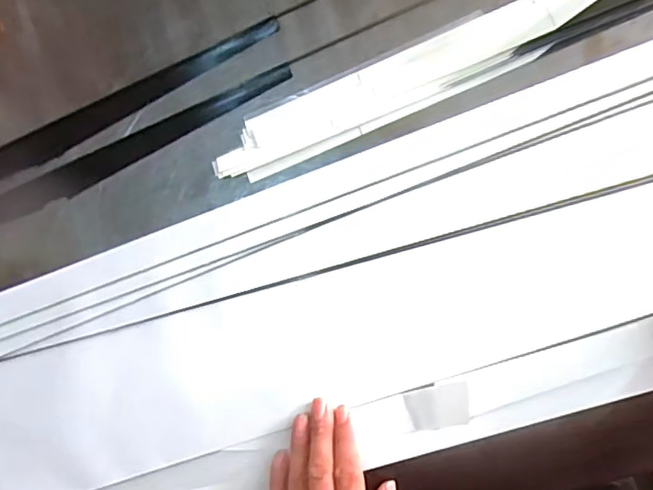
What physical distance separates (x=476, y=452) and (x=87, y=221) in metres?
0.381

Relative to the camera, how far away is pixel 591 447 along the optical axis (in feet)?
1.502

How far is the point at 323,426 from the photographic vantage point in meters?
0.438

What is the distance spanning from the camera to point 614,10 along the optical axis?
1.304ft

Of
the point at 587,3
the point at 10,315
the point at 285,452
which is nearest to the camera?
the point at 587,3

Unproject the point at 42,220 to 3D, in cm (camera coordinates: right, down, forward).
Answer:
(-23.9, -2.0, 48.0)

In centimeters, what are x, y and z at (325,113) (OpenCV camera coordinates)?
(-0.1, -10.5, 44.9)

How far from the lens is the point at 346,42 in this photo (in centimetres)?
44.6

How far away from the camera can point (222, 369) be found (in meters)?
0.509

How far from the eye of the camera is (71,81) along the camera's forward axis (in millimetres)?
478

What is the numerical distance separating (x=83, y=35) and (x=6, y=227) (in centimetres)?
17.6

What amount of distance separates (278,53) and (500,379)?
31.0 centimetres

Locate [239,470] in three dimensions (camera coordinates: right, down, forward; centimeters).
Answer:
(-7.2, 18.7, 46.6)

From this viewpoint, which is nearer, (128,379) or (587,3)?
(587,3)

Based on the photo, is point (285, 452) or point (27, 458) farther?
point (27, 458)

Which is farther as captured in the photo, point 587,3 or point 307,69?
point 307,69

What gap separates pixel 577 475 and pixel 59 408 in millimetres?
452

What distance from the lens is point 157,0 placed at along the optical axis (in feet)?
1.531

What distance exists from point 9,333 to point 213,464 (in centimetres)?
21.4

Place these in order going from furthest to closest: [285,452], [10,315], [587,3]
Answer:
[10,315] > [285,452] > [587,3]

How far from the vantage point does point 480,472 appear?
1.538ft

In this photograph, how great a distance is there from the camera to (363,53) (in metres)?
0.443

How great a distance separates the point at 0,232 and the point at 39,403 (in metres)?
0.154
